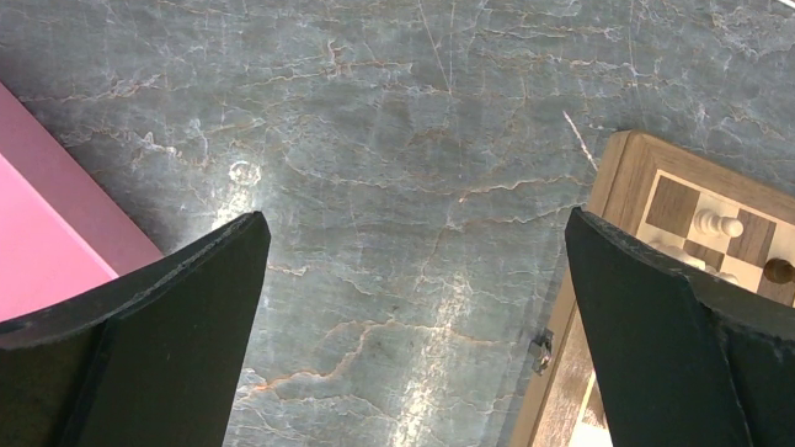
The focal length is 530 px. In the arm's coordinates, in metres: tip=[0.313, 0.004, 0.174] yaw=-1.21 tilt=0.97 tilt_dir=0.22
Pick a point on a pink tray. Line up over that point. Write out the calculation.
Pink tray: pixel (14, 235)
Spot straight below the gripper: (361, 210)
Gap right in the picture: about -0.177 m
Gap up in the picture: about -0.012 m
Picture right, in the arm's axes = (cos(yaw), sin(yaw)) = (cos(-1.21), sin(-1.21)) = (0.353, -0.936)
Picture up, in the arm's axes = (-sin(yaw), cos(yaw)) = (0.936, 0.353)
Move = gap right * picture right + gap up * picture up = -0.177 * (0.353, -0.936) + (-0.012) * (0.936, 0.353) = (-0.074, 0.161) m
Target = tip + move = (0.313, 0.004) + (-0.074, 0.161) = (0.239, 0.165) m
Distance to move = sqrt((-0.074)^2 + 0.161^2) = 0.177 m
Lined up before moving (within 0.02 m)? 0.177 >= 0.02, so no
